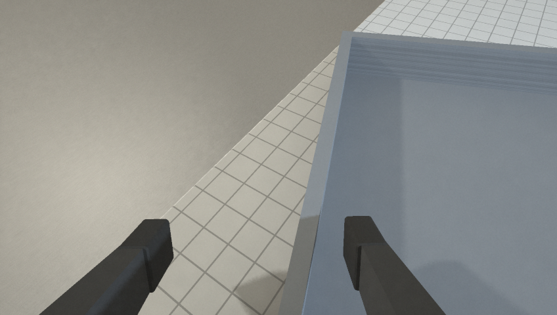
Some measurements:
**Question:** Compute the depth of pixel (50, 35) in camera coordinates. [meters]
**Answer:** 2.11

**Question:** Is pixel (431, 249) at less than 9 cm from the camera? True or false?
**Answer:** false

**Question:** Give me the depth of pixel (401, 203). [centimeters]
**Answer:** 14

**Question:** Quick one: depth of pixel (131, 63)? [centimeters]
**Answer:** 183

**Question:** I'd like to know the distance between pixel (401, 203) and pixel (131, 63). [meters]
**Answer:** 2.03

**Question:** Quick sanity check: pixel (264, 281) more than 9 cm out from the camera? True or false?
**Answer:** true

